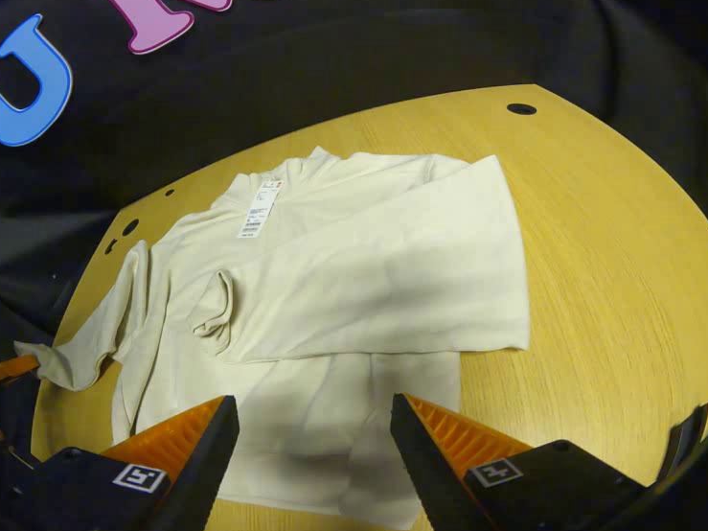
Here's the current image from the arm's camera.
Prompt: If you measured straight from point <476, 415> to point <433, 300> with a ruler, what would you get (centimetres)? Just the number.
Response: 10.6

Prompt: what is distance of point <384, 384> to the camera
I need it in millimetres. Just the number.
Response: 205

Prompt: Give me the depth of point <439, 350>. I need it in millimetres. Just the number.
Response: 209

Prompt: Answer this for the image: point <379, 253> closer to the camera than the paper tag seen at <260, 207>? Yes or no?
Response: Yes

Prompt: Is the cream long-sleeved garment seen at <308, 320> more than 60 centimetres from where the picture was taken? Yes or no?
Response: No

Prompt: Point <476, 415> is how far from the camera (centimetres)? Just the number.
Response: 18.4

